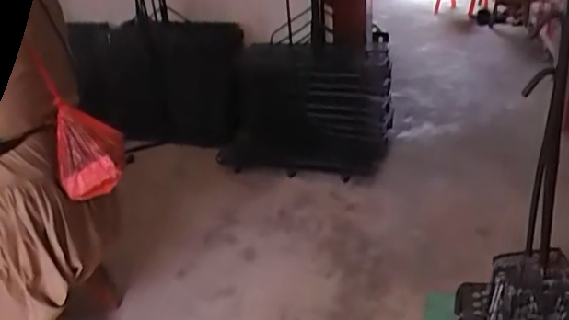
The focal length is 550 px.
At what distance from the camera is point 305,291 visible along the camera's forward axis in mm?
1630

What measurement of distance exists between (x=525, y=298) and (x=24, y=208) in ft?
3.364

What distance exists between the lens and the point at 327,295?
155.8 cm

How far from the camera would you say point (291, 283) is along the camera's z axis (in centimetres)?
171.6

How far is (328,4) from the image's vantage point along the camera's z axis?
2659 mm

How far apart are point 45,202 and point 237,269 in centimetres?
90.3

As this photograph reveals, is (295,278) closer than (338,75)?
Yes

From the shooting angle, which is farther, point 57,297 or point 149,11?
point 149,11

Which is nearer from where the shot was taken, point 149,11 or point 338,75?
point 338,75

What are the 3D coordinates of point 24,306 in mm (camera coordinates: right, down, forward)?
(-567, 320, 1209)

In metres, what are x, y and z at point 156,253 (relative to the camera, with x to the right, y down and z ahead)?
(-0.463, 0.340, 2.015)

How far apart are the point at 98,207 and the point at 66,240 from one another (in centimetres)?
21.3

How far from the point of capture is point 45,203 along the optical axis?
3.886ft

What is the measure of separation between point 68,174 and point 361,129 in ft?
4.530

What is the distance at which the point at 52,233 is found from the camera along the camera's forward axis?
118.8 cm

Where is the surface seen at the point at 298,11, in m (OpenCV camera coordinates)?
(0.062, -0.644, 2.402)

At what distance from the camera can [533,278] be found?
46.0 centimetres

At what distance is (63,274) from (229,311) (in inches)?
18.59

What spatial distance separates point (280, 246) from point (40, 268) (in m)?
0.848

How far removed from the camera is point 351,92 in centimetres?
210.1

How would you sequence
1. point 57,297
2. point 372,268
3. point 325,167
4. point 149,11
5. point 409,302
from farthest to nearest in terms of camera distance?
point 149,11 → point 325,167 → point 372,268 → point 409,302 → point 57,297

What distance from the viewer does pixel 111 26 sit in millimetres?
2756

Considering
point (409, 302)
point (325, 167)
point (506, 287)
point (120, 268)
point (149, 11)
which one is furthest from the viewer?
point (149, 11)
